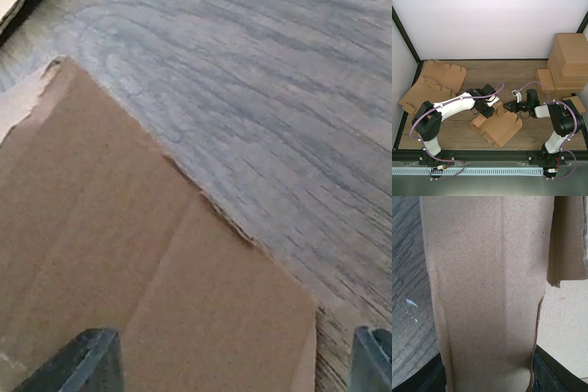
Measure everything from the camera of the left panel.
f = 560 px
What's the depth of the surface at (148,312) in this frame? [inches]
Its depth is about 4.2in.
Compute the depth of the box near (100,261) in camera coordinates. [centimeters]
9.8cm.
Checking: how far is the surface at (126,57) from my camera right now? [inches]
I'd say 10.7in.
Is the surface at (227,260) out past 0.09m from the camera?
yes
